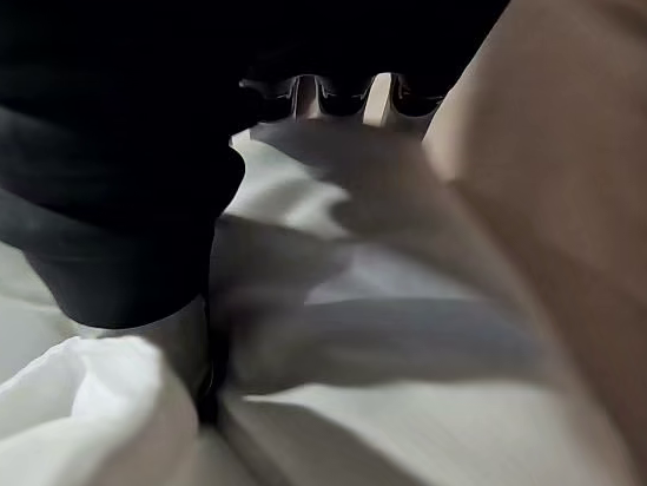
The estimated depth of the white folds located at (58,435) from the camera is 60 millimeters.
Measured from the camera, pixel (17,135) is 50 millimeters away.
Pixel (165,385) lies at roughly 67 millimeters from the camera.
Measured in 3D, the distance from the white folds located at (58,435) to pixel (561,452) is 137 millimeters.
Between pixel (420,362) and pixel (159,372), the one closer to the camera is pixel (159,372).
